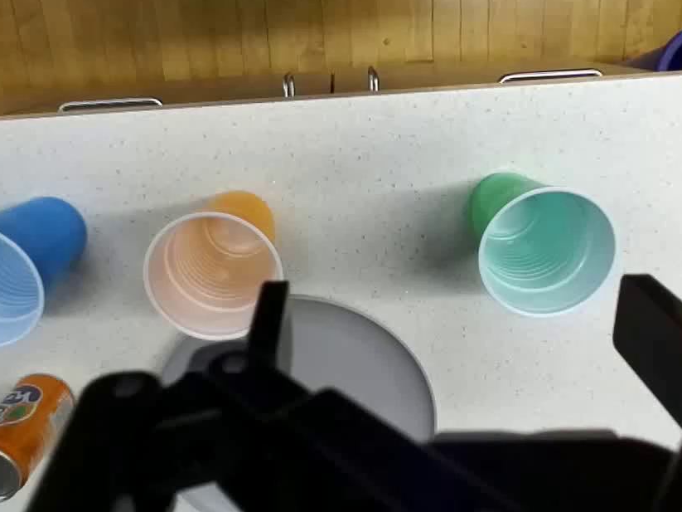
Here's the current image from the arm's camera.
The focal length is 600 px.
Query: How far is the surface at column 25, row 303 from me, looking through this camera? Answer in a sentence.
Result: The range from the camera to the surface at column 25, row 303 is 46.0 cm.
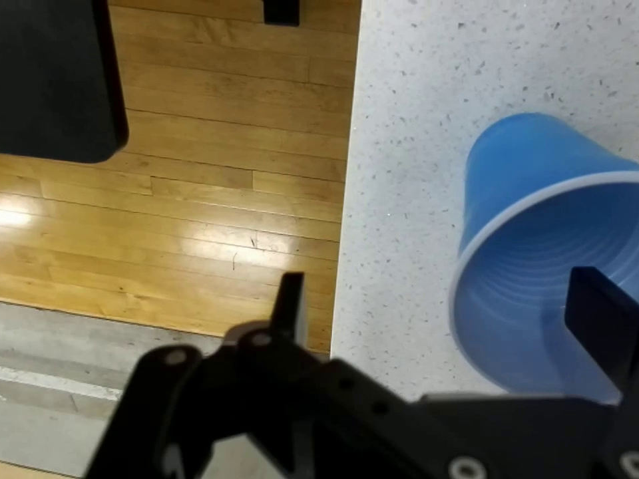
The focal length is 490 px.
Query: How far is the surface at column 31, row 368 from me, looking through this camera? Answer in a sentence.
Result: The range from the camera to the surface at column 31, row 368 is 183.6 cm.
